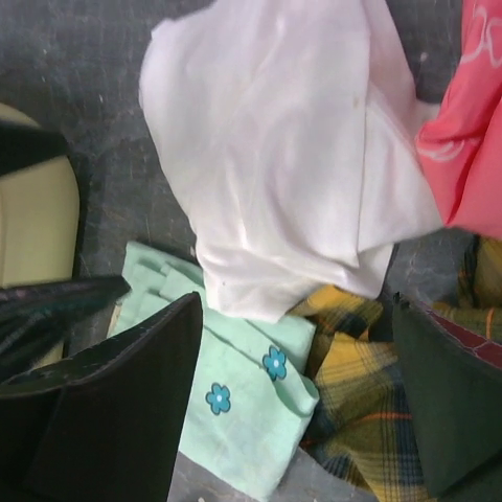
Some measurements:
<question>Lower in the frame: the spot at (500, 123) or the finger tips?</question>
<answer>The finger tips</answer>
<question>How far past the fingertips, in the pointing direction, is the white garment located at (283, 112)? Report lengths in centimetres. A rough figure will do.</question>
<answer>14 cm</answer>
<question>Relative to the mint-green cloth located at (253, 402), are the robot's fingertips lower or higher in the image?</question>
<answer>Higher</answer>
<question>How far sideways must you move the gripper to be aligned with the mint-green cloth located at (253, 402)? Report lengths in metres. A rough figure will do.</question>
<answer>Left: 0.03 m</answer>
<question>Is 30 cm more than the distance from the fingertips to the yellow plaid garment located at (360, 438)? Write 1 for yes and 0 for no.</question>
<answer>1</answer>
